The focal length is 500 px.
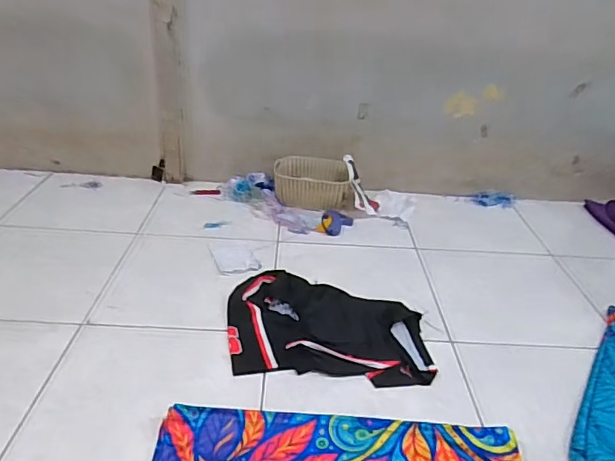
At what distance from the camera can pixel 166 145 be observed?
5.668ft

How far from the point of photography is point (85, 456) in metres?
0.800

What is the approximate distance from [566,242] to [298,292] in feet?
3.040

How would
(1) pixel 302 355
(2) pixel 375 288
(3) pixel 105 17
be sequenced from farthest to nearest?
(3) pixel 105 17
(2) pixel 375 288
(1) pixel 302 355

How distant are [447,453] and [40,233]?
4.039 feet

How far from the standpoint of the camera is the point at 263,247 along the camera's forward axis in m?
1.374

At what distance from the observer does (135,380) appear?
0.948 m

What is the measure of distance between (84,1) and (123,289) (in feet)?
3.858

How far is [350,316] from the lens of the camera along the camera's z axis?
3.702 ft

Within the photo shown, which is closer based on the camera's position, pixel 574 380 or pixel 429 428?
pixel 429 428

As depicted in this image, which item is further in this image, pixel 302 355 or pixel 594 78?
pixel 594 78

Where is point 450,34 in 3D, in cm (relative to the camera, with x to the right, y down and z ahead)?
(47.0, -64.7, 164.1)

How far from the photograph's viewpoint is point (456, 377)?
1.001 metres

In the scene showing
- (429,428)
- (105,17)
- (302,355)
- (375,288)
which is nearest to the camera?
(429,428)

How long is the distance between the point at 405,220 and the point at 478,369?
0.648 m

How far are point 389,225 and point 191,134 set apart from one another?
0.756 m

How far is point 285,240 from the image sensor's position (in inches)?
56.48

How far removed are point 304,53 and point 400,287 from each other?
0.894 metres

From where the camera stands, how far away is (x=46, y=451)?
2.632ft

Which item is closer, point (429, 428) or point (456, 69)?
point (429, 428)

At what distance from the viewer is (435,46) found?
1.651 m

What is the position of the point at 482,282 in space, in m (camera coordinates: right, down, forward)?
(0.468, 0.139, 1.327)

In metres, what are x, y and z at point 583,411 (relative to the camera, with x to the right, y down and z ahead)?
(0.501, 0.329, 0.903)
